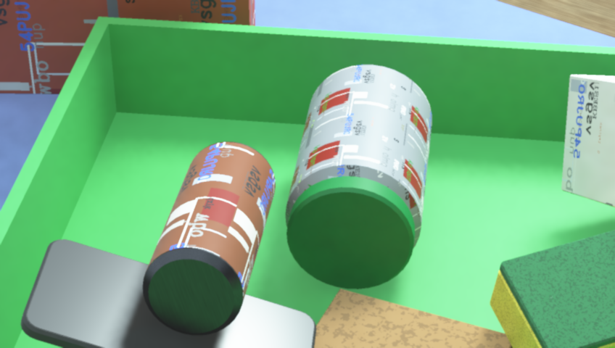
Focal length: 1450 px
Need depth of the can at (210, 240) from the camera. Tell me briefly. Roughly 749 mm from the viewpoint.
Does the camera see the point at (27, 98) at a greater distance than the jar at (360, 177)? Yes.
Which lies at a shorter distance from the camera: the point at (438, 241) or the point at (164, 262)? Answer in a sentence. The point at (164, 262) is closer.
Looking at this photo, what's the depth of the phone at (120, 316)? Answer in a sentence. It's 759 mm away.
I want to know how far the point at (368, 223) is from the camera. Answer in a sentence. The point at (368, 223) sits about 835 mm away.
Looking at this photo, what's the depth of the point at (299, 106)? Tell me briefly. 1013 mm or so.
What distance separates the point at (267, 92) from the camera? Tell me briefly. Approximately 1010 mm.
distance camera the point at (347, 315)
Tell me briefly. 820 mm or so.
